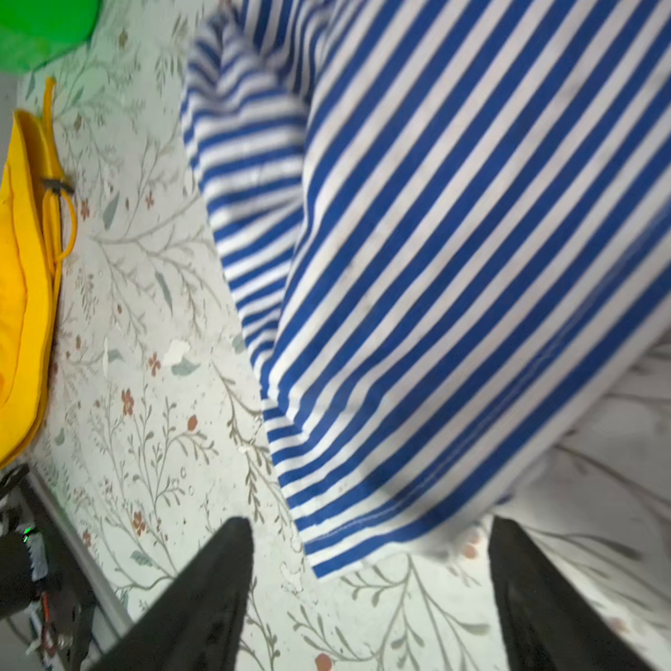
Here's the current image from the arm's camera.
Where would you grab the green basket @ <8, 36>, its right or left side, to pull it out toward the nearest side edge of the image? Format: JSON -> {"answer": "left"}
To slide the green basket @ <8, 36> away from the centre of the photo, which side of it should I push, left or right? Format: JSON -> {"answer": "right"}
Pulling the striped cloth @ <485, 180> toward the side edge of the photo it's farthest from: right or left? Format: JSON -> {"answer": "left"}
